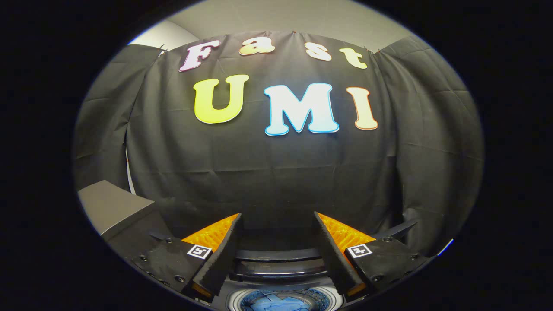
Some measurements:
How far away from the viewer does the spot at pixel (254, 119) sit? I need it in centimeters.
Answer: It's roughly 64.9 cm from the lens.
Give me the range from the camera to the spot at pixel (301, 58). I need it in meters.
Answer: I'd estimate 0.609 m.
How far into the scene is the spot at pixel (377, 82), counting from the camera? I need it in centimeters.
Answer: The depth is 61.8 cm.
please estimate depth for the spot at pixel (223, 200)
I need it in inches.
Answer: 26.5 in from the camera.
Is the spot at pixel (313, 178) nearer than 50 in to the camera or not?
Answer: Yes
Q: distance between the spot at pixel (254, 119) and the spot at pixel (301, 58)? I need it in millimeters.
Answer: I'd say 532 mm.
